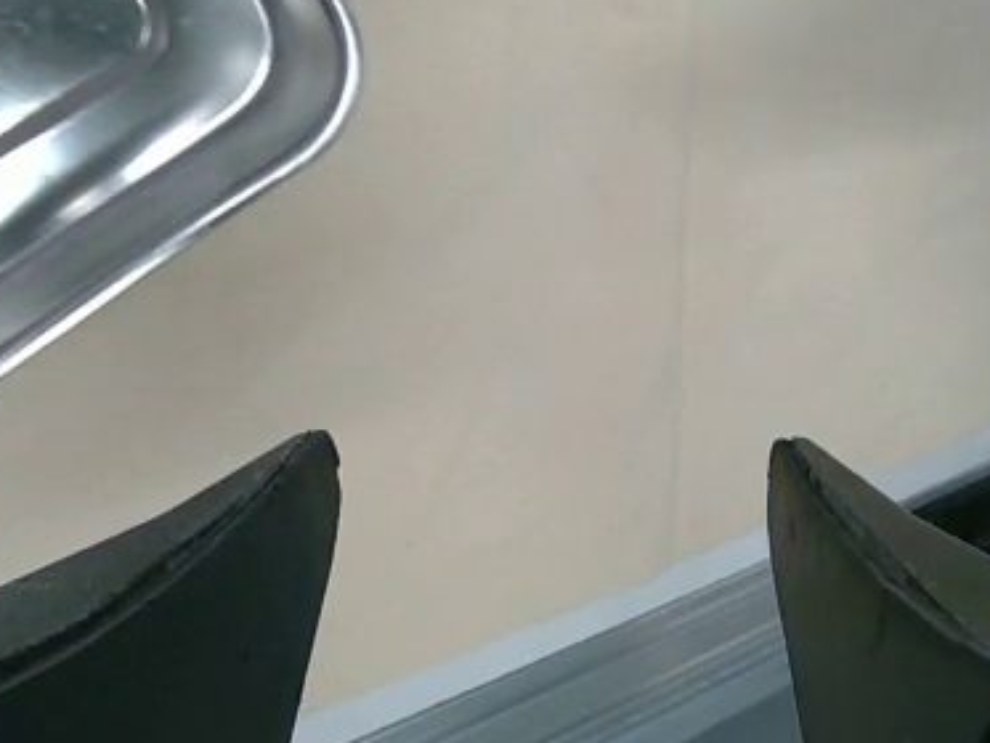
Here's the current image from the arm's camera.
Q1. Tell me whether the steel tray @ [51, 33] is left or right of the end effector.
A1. left

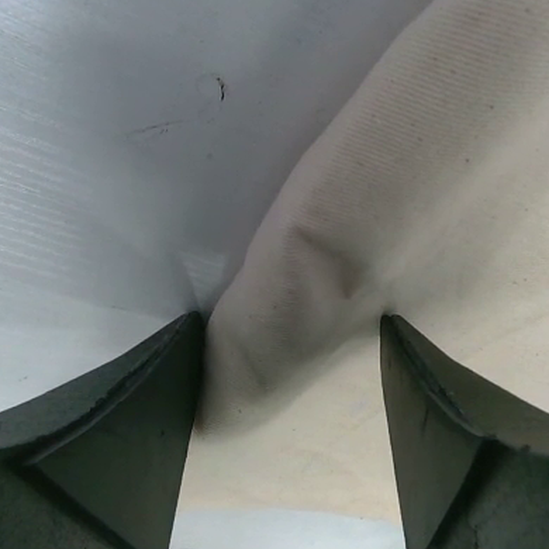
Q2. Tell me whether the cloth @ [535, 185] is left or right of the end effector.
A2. right

